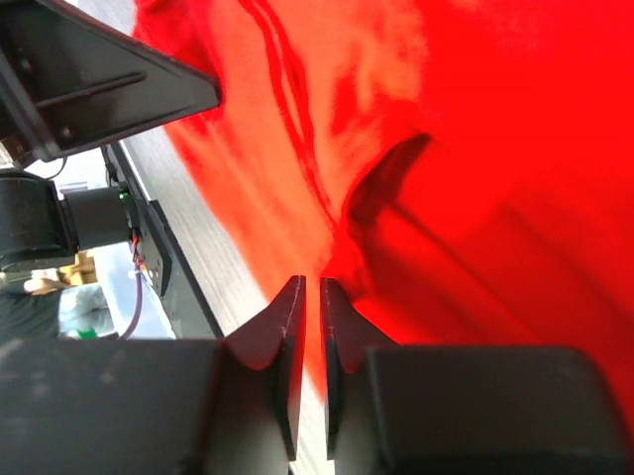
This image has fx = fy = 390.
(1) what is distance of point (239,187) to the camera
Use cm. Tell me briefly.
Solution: From the lens, point (239,187) is about 19.8 centimeters away.
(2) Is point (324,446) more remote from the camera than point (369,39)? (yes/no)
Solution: Yes
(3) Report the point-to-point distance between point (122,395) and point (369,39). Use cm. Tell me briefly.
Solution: Point (369,39) lies at a distance from point (122,395) of about 10.3 centimeters.
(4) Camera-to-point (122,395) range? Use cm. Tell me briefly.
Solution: Measured from the camera, point (122,395) is 3.1 centimeters away.
